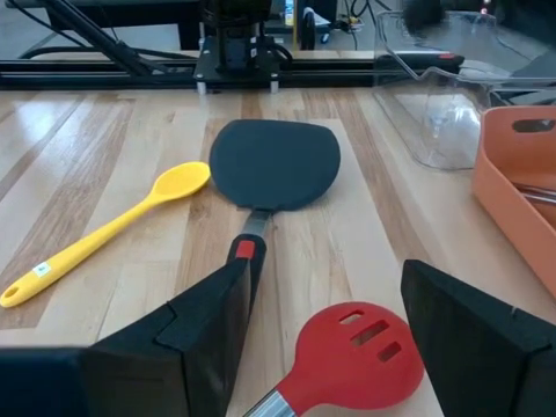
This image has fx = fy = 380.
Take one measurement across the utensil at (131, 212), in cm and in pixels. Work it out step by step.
True size ≈ 19.8 cm
Opposite edges: (0, 297), (206, 164)
Size in pixels = √((206 − 0)² + (297 − 164)²) = 245 px
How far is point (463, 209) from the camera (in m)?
0.363
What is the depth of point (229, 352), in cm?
8.5
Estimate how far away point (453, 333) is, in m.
0.078
